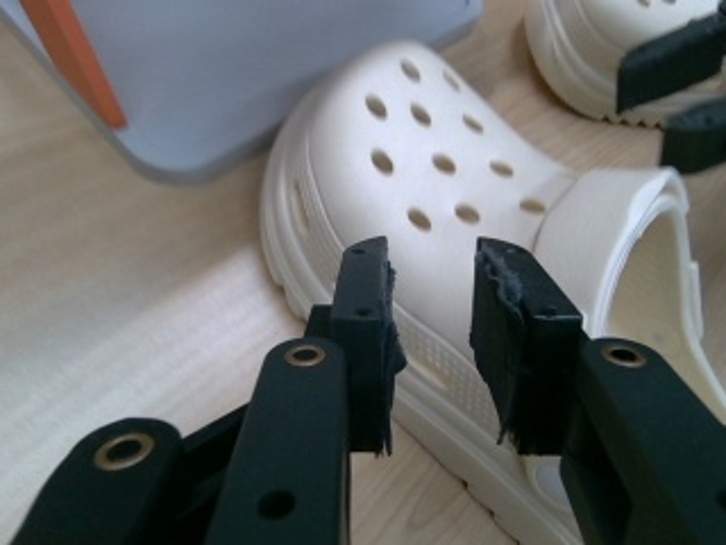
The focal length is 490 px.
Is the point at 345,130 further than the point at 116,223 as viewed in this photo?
No

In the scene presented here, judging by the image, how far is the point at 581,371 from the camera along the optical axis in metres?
0.07

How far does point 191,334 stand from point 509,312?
138 mm

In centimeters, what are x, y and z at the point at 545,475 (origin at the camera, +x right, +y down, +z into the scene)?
(5.3, 5.9, 14.1)

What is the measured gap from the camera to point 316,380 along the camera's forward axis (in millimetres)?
68

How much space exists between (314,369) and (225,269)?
141 mm

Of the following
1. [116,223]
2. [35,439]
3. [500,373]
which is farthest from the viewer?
[116,223]

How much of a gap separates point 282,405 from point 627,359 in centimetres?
5.1

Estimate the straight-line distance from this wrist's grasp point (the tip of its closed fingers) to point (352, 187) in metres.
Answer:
0.07

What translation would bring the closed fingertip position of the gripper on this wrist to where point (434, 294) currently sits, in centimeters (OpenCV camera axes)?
(0.9, -0.1, 4.5)

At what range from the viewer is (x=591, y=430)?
0.07 metres

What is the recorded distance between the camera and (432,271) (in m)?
0.16

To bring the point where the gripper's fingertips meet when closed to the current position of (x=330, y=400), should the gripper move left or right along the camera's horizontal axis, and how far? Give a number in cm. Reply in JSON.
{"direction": "left", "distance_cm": 1.9}

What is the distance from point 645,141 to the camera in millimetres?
323

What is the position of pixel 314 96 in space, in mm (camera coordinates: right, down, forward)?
(-19, -68, 192)

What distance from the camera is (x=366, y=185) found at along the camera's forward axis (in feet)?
0.55

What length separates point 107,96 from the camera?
19.2cm

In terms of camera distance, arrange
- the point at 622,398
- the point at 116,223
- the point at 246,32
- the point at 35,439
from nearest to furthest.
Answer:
the point at 622,398 < the point at 35,439 < the point at 116,223 < the point at 246,32

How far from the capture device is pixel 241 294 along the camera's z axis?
0.656 ft

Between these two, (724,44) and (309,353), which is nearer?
(309,353)

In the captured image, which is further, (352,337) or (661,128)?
(661,128)

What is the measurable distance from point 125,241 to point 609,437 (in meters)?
0.18

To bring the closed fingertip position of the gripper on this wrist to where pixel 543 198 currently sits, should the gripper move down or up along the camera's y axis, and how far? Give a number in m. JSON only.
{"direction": "up", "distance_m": 0.032}

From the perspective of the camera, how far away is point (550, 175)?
0.564ft

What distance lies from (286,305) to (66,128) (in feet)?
0.38

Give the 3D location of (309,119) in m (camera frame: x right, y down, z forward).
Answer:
(-0.020, -0.057, 0.184)
